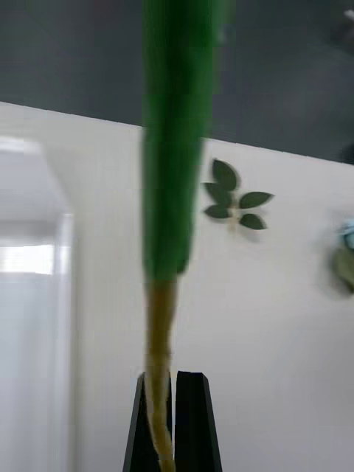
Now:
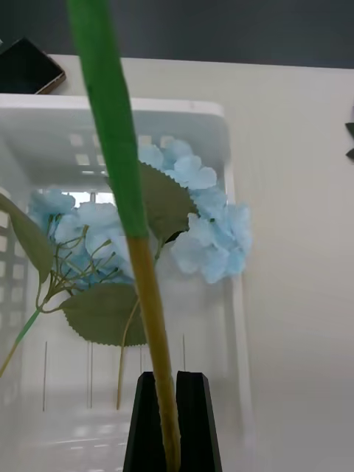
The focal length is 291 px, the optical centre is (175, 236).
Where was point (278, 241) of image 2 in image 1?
[129, 299]
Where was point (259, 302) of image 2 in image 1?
[102, 374]
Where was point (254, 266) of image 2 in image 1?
[98, 330]
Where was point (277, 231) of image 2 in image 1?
[129, 288]
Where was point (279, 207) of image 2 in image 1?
[132, 262]
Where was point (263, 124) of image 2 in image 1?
[121, 177]
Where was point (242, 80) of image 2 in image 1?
[102, 134]
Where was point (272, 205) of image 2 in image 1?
[125, 259]
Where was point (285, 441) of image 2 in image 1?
out of view
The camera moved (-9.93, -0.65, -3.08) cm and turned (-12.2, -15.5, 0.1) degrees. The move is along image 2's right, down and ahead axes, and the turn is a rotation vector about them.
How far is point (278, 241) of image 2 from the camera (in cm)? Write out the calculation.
Same point in image 1: (129, 299)
Lens distortion: small
Corrected for the turn = (129, 299) rotated by (12.2, 15.5, -0.1) degrees = (209, 236)
Disparity in x = 209 - 278 = -69 px
Pixels from centre = 209 - 175 = 34 px
Depth = (focal length * move right - pixels from centre * move ahead) / disparity = (291 * (-9.93) - 34 * (-3.08)) / (-69) = (-2889.63 - (-104.72)) / (-69) = -2784.91 / (-69) = 40.4 cm
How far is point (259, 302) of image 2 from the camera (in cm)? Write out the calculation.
Same point in image 1: (102, 374)
Lens distortion: small
Corrected for the turn = (102, 374) rotated by (12.2, 15.5, -0.1) degrees = (185, 301)
Disparity in x = 185 - 259 = -74 px
Pixels from centre = 185 - 175 = 10 px
Depth = (focal length * move right - pixels from centre * move ahead) / disparity = (291 * (-9.93) - 10 * (-3.08)) / (-74) = (-2889.63 - (-30.8)) / (-74) = -2858.83 / (-74) = 38.6 cm
